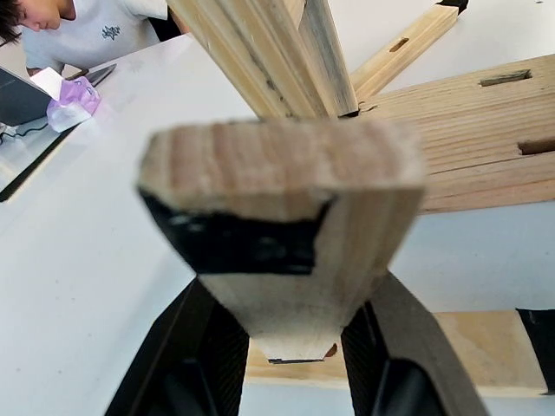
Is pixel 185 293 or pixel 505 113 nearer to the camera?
pixel 185 293

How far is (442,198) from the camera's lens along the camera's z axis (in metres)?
0.181

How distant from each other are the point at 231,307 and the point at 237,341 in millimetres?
19

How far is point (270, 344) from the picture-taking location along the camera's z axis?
0.086m

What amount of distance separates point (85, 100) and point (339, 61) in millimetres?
630

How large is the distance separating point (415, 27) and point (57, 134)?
74.0 centimetres

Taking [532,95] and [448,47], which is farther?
[448,47]

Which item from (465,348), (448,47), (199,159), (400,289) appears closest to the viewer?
(199,159)

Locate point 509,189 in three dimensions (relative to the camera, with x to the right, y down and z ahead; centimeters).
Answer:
(14.2, -2.2, 16.7)

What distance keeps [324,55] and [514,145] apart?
15.5 cm

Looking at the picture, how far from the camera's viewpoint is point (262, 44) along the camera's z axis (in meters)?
0.116

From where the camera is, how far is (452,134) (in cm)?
19.9

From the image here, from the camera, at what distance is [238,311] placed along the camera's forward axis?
61 mm

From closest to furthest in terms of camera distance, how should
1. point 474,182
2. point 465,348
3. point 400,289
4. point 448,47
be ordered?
point 400,289
point 465,348
point 474,182
point 448,47

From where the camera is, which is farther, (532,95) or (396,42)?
(396,42)

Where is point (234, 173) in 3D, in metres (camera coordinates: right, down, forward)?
(-0.006, -0.006, 0.033)

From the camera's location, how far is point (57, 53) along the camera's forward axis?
912mm

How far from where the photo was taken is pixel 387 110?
0.797 ft

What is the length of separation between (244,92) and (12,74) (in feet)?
2.669

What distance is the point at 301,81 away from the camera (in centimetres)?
13.1

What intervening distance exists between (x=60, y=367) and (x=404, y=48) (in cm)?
46.3

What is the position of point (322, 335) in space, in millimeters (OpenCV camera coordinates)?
(11, 33, 78)

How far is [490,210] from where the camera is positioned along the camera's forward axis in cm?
17.7
